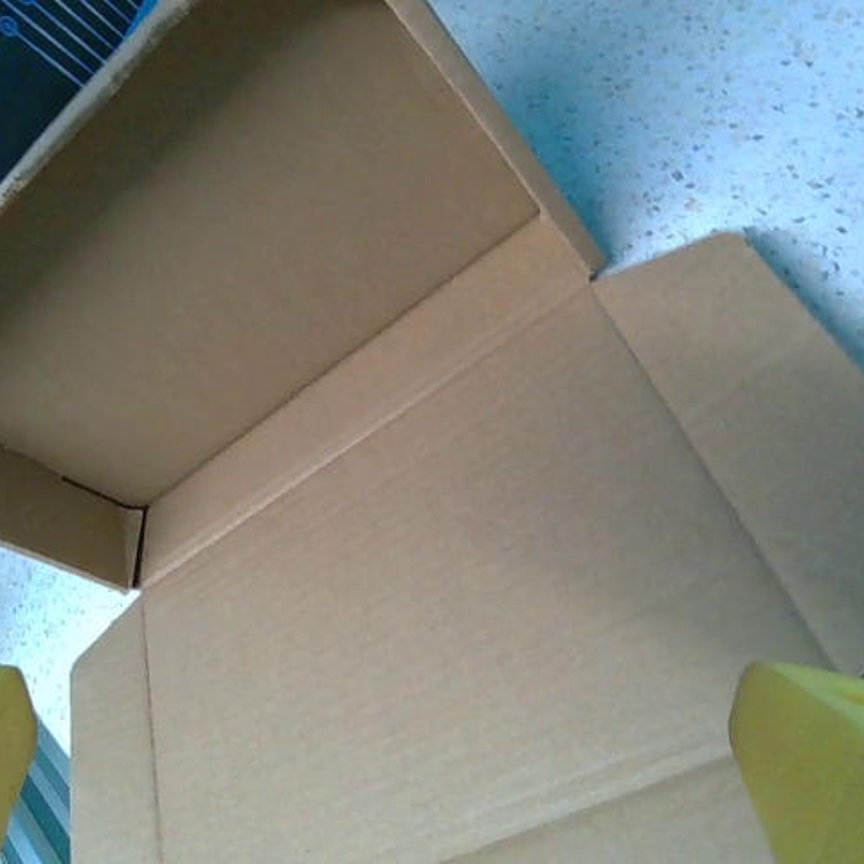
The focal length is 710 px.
In the approach direction, what's the distance between the fingertips and the brown corrugated-cardboard paper box @ 465,512? Use centimetres.
Close to 16.2 cm.

Which way should I jog the tool to line it up with the brown corrugated-cardboard paper box @ 465,512, left or right?
I'd say right.

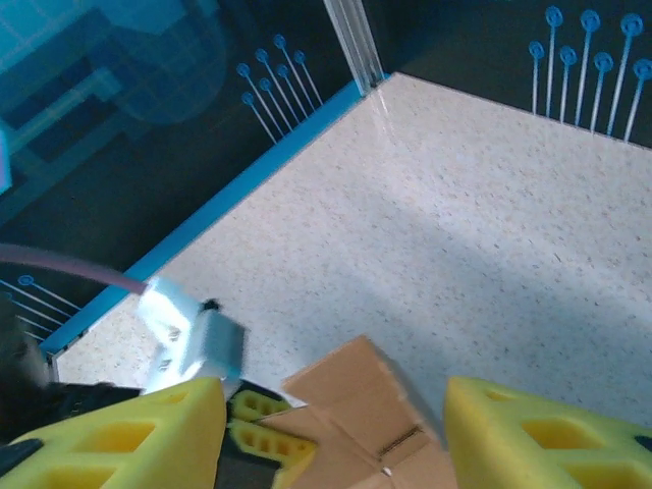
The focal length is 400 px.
In the approach direction, what's the distance between the fingertips and the brown corrugated-cardboard paper box @ 370,423? Use centimetres.
Close to 10.9 cm.

Which way should I jog the tool to line it up with the brown corrugated-cardboard paper box @ 370,423, left or right?
I'd say right.

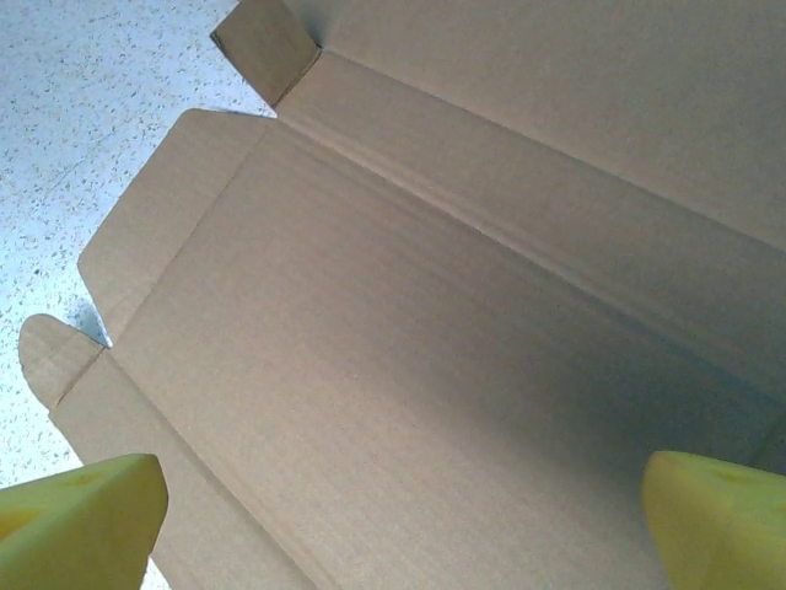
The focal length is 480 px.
In the approach direction, what's the distance between the fingertips and the brown corrugated paper box @ 415,312? Use centimetres.
Close to 12.3 cm.

